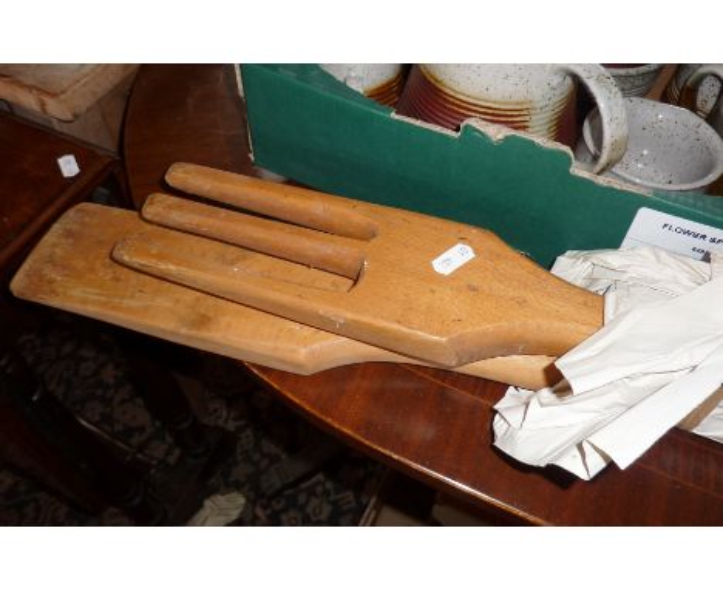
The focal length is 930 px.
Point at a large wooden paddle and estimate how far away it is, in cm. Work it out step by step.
Position in the image: (201, 314)
Edge pixels: (34, 254), (558, 379)
Span in pixels = sqrt((558 - 34)^2 + (379 - 254)^2) = 539 px
Real span ≈ 28.0 cm
Depth = focal length * real span / span in pixels = 930 * 28.0 / 539 = 48.3 cm
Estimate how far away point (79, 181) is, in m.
0.585
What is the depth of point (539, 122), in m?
0.512
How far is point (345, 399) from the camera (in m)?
0.486
